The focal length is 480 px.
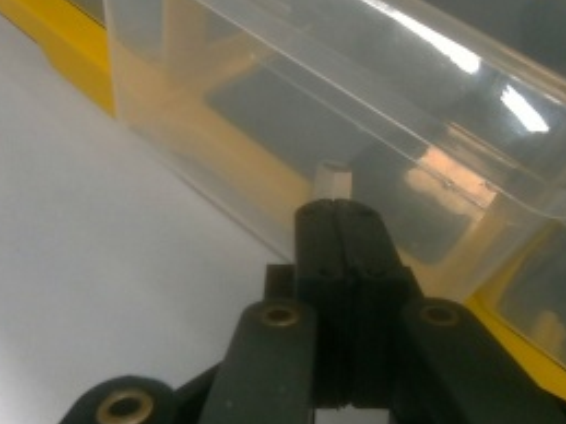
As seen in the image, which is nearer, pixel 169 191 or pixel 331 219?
pixel 331 219

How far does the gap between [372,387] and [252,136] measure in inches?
3.95

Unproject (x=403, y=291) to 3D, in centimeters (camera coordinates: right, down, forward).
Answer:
(1.9, 1.3, 7.6)

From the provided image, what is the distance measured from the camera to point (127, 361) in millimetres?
135

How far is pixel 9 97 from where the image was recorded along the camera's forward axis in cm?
18.6

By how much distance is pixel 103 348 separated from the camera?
13.6 centimetres

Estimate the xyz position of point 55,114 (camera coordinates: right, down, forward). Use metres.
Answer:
(-0.088, -0.038, 0.185)

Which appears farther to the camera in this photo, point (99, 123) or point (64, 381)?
point (99, 123)

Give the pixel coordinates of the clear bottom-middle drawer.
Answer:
(374, 97)

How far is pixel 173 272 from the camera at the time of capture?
15.4cm

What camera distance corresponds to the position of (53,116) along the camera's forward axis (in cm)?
18.5

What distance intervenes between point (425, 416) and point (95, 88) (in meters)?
0.17

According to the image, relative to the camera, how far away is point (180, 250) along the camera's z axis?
0.524 ft

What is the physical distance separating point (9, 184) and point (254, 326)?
0.13 metres

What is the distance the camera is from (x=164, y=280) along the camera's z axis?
152 mm

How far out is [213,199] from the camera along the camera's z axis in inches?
6.85

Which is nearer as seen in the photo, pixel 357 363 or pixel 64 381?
pixel 357 363

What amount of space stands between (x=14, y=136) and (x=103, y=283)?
0.07 m
